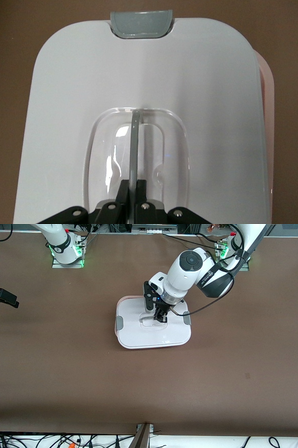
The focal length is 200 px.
Measured from the camera, the spot at (272, 53) sits behind the lid at (195, 70) by 14.9 centimeters.
Measured from the camera, the thin grey handle bar at (133, 141) sits behind the spot at (124, 211) by 4.2 centimeters.
Measured from the camera, the spot at (16, 138) sits behind the spot at (250, 61) by 15.5 centimeters.
The photo places the spot at (59, 149) at a depth of 18.6 centimeters.
The depth at the spot at (172, 192) is 17.7 centimeters.
The actual distance between the lid at (195, 70) and the thin grey handle bar at (133, 141) is close to 9.2 centimeters.
Looking through the camera, the spot at (207, 28) is about 20.0 centimeters away.
